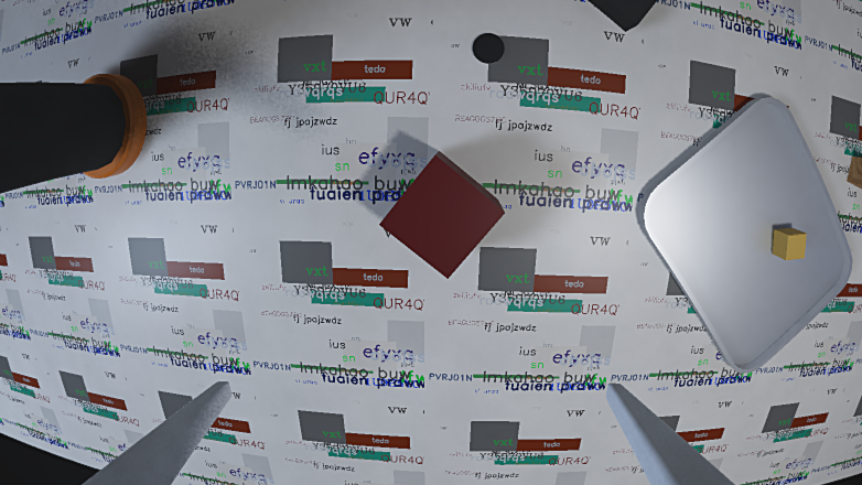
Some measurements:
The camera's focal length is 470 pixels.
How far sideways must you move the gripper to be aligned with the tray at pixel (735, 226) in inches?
Right: 9.6 in.
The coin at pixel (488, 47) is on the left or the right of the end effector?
Right.
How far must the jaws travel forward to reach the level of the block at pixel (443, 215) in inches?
7.4 in.
